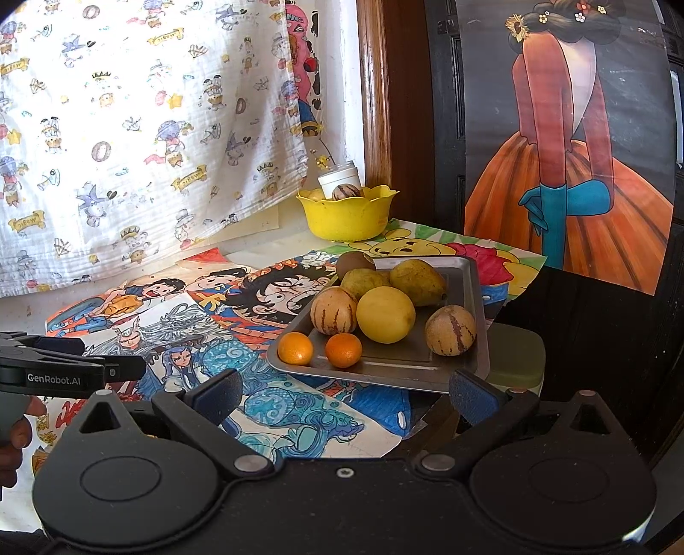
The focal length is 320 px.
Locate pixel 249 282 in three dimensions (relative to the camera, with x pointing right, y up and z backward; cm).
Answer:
(-15.3, 1.9, -49.2)

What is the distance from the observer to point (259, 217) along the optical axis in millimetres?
667

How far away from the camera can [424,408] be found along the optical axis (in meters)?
0.231

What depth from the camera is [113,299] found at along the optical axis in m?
0.441

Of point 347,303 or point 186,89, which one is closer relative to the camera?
point 347,303

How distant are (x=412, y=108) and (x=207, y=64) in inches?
20.59

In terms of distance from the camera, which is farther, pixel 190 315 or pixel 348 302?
pixel 190 315

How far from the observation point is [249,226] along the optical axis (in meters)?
0.656

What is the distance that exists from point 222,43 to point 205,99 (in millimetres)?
124

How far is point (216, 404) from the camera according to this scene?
0.101m

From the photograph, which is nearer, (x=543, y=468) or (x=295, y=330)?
(x=543, y=468)

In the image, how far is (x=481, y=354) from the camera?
0.261 m

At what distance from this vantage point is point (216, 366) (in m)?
0.297

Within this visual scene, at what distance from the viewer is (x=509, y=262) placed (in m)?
0.520

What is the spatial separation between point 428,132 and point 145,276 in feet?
2.614

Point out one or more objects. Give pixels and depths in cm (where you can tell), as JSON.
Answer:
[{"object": "yellow bowl", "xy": [346, 216], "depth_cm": 59.6}, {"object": "metal tray", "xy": [473, 363]}]

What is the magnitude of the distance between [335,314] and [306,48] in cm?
67.3

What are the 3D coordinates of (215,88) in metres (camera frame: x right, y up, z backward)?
(-0.235, 0.373, -0.452)
